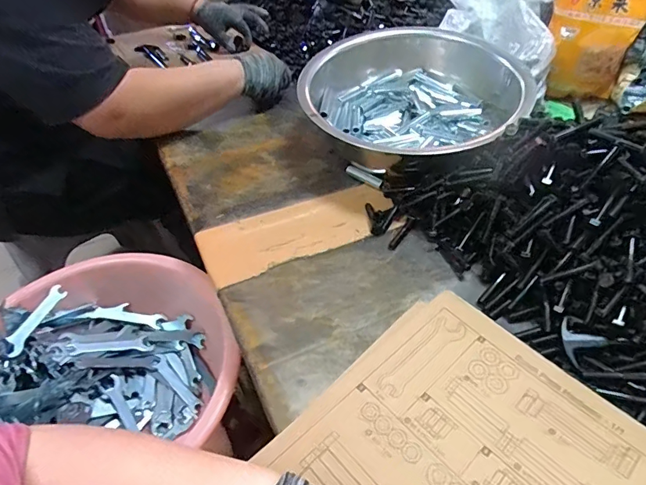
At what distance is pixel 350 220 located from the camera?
630 mm

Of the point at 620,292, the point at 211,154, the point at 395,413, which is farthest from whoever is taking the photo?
the point at 211,154

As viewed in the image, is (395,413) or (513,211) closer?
(395,413)

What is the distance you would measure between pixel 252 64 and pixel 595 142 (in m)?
0.585

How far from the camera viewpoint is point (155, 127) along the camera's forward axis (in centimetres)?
77.7

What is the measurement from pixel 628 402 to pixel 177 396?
1.829 ft

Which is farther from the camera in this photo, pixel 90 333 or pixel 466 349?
pixel 90 333

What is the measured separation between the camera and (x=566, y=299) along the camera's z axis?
49.0 centimetres

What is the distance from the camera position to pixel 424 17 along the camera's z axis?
1.138 meters

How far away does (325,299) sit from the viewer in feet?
1.759

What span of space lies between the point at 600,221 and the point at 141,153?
0.805 m

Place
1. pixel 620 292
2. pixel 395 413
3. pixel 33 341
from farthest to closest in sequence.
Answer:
pixel 33 341, pixel 620 292, pixel 395 413

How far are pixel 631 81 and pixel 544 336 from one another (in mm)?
638

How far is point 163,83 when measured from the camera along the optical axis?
74.4cm

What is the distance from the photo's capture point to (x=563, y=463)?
0.382 metres

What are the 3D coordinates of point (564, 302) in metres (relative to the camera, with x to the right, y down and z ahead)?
(0.264, 0.066, 0.491)

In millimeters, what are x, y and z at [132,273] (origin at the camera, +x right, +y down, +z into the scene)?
(-295, 47, 697)

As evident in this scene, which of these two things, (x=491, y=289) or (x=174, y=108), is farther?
(x=174, y=108)

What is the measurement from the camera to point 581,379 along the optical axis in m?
0.454

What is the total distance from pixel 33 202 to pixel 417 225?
779 millimetres

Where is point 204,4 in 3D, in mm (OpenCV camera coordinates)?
(-276, -556, 1050)

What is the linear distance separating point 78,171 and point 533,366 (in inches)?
33.60

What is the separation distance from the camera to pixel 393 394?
0.424 m
